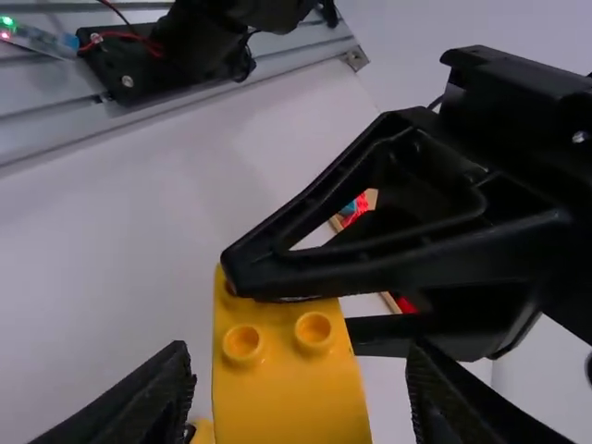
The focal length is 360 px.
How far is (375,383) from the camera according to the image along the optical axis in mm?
451

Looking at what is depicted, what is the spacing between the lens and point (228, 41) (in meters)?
0.333

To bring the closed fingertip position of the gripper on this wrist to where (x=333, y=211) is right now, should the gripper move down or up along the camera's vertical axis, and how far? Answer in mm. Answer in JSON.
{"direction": "up", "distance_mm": 39}

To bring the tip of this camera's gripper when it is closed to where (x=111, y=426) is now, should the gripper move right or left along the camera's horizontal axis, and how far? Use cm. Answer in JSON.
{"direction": "left", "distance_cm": 3.0}

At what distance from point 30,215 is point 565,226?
31.1 centimetres

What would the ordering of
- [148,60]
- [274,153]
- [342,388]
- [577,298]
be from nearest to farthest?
[342,388], [577,298], [148,60], [274,153]

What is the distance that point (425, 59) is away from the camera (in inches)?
27.24

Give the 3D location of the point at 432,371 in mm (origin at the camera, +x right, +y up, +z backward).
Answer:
(28, -31, -76)

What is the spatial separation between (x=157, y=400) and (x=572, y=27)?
2.509 ft

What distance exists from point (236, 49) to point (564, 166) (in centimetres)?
36.6

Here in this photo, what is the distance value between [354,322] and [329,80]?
0.638m

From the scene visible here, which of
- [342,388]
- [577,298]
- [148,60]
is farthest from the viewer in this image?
[148,60]

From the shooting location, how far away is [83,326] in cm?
25.8

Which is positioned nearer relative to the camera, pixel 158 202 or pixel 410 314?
pixel 410 314

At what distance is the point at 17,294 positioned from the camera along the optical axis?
0.239 meters

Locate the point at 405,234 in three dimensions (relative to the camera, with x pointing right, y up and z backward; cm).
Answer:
(2.7, -0.2, -9.0)

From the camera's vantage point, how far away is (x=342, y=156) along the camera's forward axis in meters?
0.115

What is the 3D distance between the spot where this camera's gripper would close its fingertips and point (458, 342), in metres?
0.052

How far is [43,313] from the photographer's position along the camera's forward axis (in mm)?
245

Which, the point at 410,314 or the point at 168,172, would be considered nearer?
the point at 410,314

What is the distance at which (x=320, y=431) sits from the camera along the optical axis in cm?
7.3

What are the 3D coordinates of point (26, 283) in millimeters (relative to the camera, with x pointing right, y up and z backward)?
(-185, -39, -245)

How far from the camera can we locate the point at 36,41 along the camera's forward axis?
266mm

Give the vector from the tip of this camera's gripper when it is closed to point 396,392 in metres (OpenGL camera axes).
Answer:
(0.129, -0.184, -0.379)

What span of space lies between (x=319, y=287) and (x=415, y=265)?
2.3 cm
